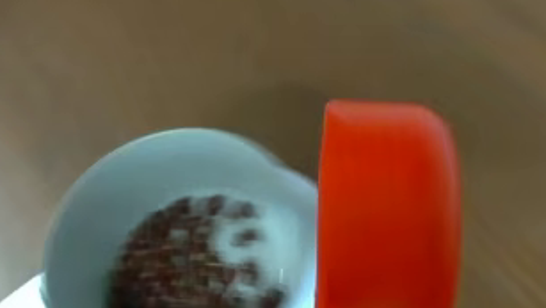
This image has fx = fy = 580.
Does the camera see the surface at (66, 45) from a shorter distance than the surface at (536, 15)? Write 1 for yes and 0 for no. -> 0
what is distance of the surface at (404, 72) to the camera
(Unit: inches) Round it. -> about 15 inches
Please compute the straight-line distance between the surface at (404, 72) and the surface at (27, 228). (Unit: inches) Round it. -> about 10 inches
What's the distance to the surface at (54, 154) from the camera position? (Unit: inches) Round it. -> about 16 inches
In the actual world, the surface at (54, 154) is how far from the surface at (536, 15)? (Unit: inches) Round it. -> about 13 inches
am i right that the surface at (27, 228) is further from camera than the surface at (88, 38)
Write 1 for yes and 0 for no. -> 0
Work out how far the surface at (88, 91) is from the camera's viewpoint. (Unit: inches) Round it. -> about 17 inches
